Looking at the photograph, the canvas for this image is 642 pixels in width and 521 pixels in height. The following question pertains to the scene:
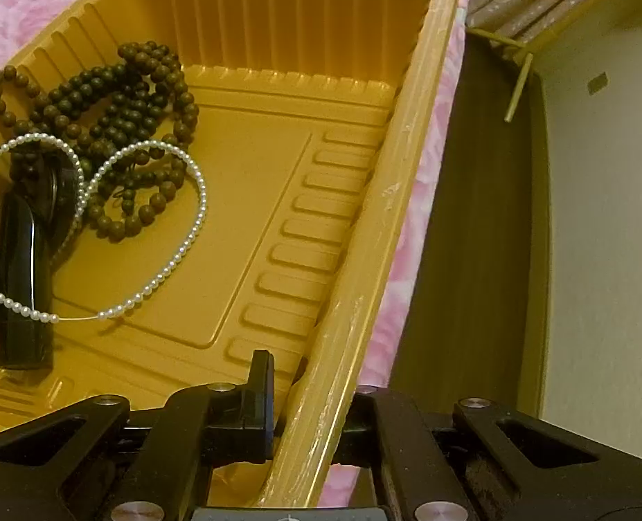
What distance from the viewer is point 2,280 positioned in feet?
0.583

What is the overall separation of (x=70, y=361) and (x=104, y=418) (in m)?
0.128

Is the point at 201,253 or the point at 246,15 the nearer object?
the point at 201,253

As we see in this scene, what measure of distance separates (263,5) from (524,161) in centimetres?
166.2

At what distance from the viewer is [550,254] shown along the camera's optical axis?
1470 millimetres

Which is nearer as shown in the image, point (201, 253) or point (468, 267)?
point (201, 253)

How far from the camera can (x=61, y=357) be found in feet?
0.614

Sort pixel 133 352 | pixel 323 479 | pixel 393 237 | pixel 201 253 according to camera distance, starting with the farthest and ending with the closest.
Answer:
pixel 201 253 → pixel 133 352 → pixel 393 237 → pixel 323 479

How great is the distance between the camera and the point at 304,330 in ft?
0.628

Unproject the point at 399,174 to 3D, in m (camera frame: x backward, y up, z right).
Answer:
(-0.147, 0.025, 0.023)

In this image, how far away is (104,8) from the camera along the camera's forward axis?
254mm

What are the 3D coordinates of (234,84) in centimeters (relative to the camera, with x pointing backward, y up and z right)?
(-27.9, 10.0, -4.8)

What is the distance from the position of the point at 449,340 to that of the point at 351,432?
3.861 feet

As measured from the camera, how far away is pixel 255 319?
196 mm

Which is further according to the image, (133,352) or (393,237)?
(133,352)

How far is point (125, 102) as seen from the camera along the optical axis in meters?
0.254

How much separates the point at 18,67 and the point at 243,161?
0.413ft

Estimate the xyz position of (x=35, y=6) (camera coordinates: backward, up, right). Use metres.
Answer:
(-0.273, 0.167, -0.186)

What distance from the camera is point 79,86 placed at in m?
0.233

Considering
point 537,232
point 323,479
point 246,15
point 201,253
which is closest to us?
point 323,479

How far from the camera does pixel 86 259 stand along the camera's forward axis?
0.702 ft

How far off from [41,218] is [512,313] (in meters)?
1.363

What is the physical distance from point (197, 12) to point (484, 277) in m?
1.229
